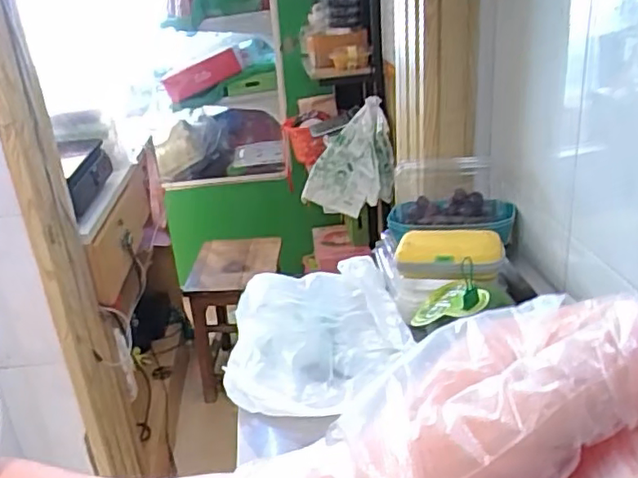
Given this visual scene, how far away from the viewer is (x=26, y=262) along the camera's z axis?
43.08 inches

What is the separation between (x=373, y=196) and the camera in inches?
75.68

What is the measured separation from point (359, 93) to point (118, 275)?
1.000 metres

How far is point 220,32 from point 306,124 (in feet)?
1.518

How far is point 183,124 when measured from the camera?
238.7 centimetres

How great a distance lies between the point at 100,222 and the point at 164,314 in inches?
31.72

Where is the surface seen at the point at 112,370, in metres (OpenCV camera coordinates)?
(-0.427, 0.272, 1.288)

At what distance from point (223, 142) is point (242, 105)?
13.38 inches

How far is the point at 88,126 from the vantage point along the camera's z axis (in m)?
1.575

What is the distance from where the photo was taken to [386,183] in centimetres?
190.4

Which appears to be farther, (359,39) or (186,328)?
(186,328)

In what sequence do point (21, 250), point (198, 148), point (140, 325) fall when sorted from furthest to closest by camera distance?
point (198, 148) → point (140, 325) → point (21, 250)

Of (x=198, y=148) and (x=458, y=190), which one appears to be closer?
(x=458, y=190)

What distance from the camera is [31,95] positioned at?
1086 millimetres

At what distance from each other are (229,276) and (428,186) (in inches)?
39.89

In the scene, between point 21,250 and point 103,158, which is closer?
point 21,250

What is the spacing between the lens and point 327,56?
1.828 meters

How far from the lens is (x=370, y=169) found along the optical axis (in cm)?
189.0

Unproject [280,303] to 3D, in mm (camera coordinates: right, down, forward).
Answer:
(-60, 101, 970)

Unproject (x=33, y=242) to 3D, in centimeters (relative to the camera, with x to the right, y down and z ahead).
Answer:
(-49.1, 0.6, 107.5)

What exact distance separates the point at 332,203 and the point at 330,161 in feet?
0.422

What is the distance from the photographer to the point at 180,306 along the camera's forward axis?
221.5 cm

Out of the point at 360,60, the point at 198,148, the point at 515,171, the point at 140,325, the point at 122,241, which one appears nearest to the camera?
the point at 515,171
